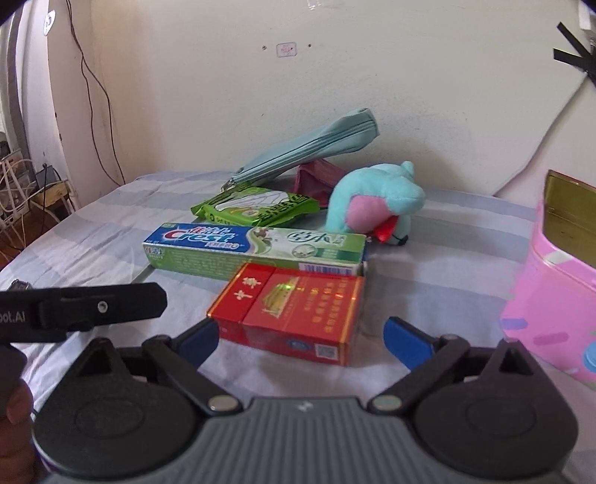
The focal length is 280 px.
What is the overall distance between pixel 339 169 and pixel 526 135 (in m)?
0.289

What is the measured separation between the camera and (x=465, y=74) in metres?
0.266

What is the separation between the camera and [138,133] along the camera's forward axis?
52.4 centimetres

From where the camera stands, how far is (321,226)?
272 mm

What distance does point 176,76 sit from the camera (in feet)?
1.354

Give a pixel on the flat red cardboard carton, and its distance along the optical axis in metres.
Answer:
(294, 313), 0.151 metres

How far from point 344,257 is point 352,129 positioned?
0.162 meters

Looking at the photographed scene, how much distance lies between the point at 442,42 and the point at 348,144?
0.220 metres

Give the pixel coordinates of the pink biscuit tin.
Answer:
(551, 298)

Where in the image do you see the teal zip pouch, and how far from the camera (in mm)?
(309,152), 283 mm

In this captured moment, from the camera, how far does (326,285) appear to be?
16.8 cm

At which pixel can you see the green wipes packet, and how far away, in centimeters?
(257, 209), 27.0 centimeters

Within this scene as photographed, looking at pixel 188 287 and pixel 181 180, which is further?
pixel 181 180

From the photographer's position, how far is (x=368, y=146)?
15.13 inches

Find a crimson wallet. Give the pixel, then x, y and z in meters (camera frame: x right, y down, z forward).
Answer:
(316, 179), at (0.013, -0.086, 0.297)

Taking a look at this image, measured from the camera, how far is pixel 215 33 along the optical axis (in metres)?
0.341

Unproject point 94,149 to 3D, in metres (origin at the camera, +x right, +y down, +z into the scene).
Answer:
(-0.566, -0.288, 0.542)

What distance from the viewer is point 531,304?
0.120 m

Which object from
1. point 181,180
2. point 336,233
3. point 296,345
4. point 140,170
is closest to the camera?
point 296,345

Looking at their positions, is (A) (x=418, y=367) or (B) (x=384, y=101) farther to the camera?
(B) (x=384, y=101)

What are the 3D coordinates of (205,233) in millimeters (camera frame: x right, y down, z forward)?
(-84, -19, 222)

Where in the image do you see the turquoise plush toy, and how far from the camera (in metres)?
(376,199), 0.192 metres

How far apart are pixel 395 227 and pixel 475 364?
0.480ft
